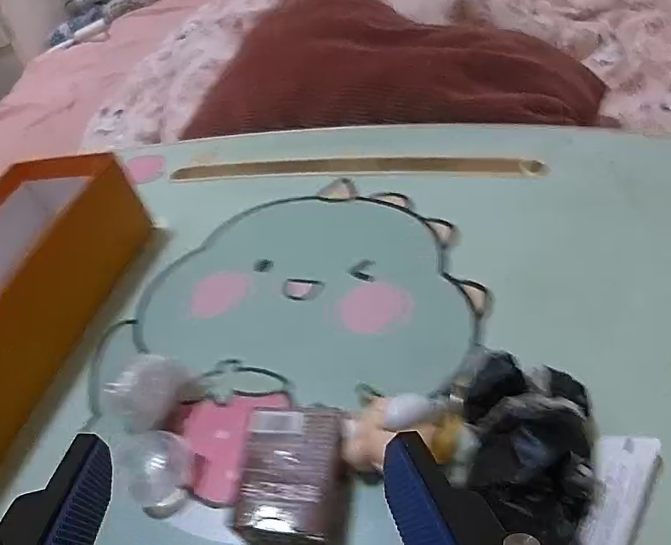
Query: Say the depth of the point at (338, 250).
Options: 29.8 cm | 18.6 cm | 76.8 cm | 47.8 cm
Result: 29.8 cm
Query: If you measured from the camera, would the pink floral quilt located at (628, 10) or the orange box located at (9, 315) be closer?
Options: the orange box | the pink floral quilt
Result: the orange box
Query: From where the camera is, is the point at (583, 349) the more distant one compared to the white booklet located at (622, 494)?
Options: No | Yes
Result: Yes
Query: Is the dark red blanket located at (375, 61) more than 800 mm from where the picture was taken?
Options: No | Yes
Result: No
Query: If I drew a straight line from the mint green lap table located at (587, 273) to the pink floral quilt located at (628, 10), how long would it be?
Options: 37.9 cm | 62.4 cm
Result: 62.4 cm
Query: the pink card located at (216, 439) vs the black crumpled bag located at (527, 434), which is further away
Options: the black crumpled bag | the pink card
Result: the pink card
